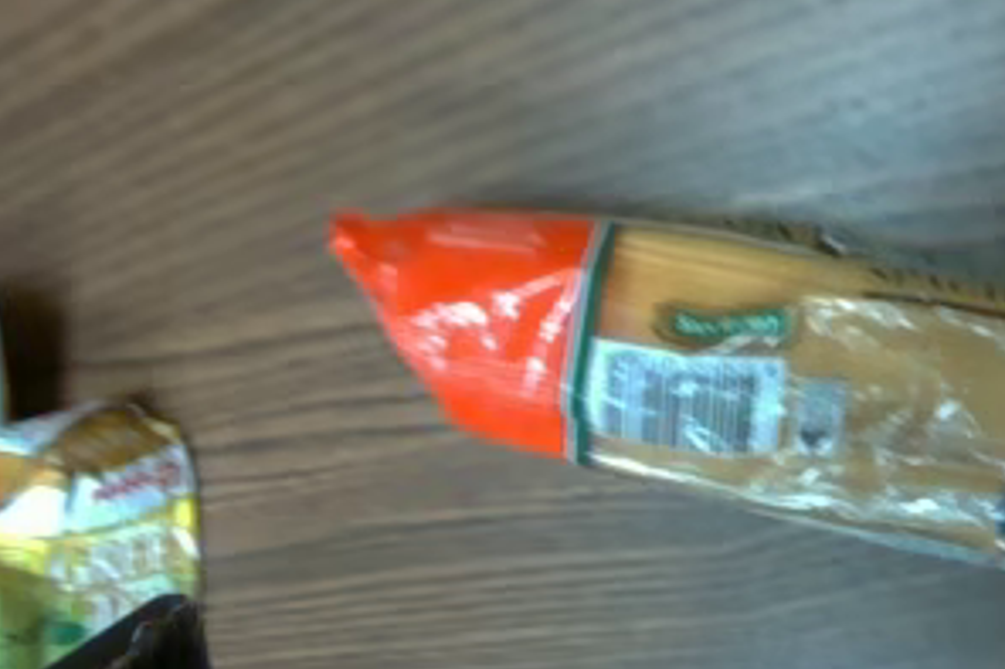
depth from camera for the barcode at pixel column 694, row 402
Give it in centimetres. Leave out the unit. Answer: 24.8
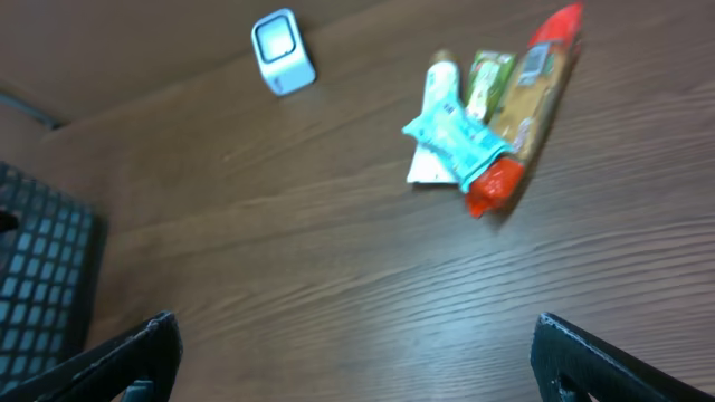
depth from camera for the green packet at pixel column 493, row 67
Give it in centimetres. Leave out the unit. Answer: 49.8
